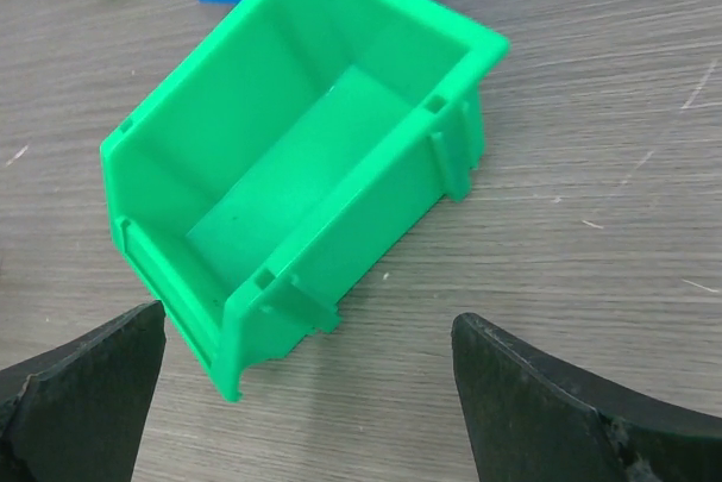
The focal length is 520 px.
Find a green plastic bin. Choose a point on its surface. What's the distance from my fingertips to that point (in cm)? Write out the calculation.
Where the fingertips would meet: at (305, 320), depth ≈ 14.9 cm
Green plastic bin: at (300, 141), depth ≈ 29.9 cm
Forward = object depth - fingertip depth = 29.9 - 14.9 = 15.0 cm
Right of the fingertips ≈ -0.6 cm
Down from the fingertips ≈ -8.7 cm
Distance = sqrt(forward^2 + right^2 + down^2) = sqrt(15.0^2 + (-0.6)^2 + (-8.7)^2) = 17.4 cm
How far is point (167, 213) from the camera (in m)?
0.286
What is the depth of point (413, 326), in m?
0.243
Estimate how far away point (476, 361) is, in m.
0.126
